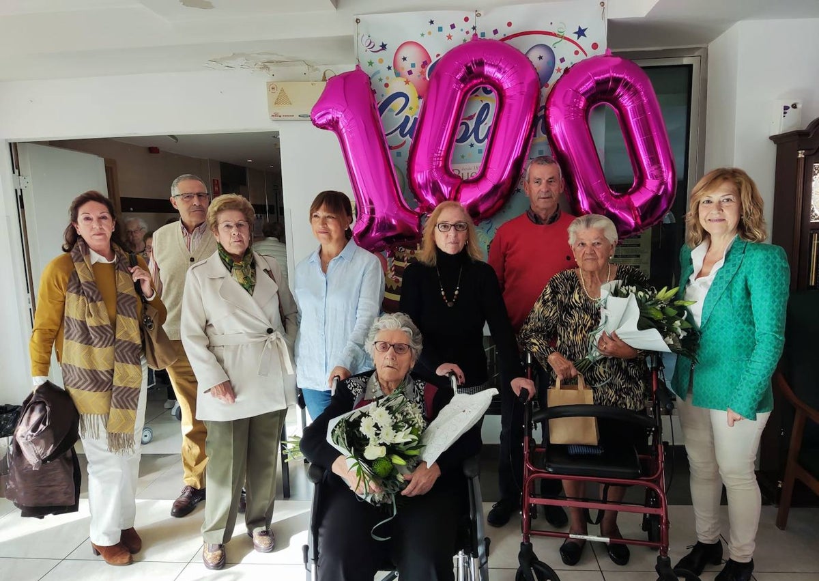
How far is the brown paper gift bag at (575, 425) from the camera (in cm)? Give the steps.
Edge pixels: (579, 374), (578, 445)
True size ≈ 27.1 cm
Size in pixels = √((579 − 578)² + (445 − 374)²) = 71 px
Focal length ≈ 530 px
Depth = focal length × true size ÷ size in pixels = 530 × 27.1 ÷ 71 = 202.3 cm
